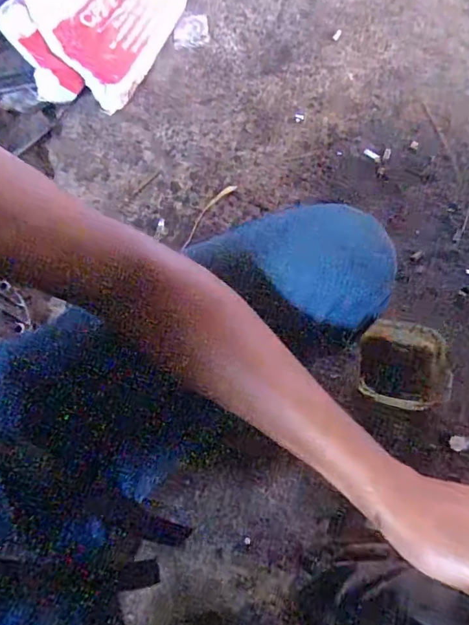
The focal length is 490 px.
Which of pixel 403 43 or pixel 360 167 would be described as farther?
pixel 403 43

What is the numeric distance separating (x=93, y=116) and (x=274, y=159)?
443 mm

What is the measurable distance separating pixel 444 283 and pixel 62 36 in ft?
3.141

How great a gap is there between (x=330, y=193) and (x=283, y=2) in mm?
673

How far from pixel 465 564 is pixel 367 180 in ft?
3.003

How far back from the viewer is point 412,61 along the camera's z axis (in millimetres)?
1219

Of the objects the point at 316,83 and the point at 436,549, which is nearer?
the point at 436,549

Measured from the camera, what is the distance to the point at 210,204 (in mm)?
1055

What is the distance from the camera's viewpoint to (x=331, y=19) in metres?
1.304

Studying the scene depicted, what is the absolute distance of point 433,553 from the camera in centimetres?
28.2

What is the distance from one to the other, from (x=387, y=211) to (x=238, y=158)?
345mm

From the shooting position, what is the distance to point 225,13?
1.326 m

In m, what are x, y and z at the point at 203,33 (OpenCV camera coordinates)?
(-0.083, -0.747, 1.298)

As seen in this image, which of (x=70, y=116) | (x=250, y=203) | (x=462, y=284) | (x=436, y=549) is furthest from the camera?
(x=70, y=116)

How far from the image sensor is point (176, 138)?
1.121 metres

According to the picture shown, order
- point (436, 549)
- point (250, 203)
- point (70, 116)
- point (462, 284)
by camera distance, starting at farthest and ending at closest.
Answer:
point (70, 116), point (250, 203), point (462, 284), point (436, 549)

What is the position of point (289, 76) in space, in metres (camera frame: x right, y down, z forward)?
(0.132, -0.578, 1.189)

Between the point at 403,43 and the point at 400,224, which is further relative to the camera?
the point at 403,43

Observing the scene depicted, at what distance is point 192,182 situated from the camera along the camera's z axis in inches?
42.12

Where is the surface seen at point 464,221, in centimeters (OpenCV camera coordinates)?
(46.9, -18.8, 100.4)

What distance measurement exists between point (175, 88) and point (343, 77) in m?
0.415

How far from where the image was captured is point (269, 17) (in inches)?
51.14

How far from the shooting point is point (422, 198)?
40.90 inches
